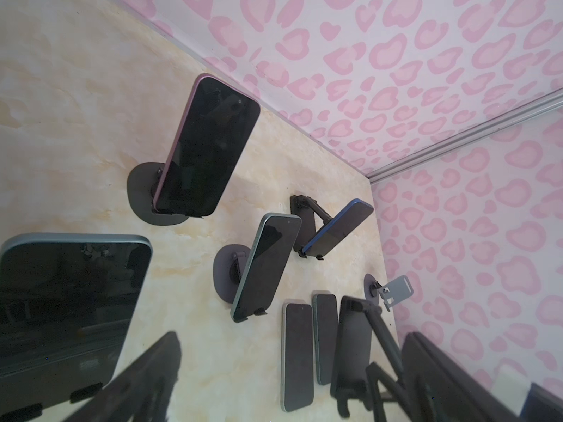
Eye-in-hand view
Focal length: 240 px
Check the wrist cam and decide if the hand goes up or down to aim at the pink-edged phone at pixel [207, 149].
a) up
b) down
a)
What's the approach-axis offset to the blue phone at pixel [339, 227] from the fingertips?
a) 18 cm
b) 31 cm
b)
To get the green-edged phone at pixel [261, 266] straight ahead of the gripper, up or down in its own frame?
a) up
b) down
b)
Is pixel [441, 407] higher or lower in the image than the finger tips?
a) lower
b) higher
a)
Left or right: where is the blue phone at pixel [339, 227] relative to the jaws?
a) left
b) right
b)
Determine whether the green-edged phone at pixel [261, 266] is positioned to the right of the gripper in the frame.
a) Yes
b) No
b)
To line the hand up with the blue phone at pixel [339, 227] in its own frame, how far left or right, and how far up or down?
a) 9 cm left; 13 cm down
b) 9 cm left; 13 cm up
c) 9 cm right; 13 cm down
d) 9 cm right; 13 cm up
c)
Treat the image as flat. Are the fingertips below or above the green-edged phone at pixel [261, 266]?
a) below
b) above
a)
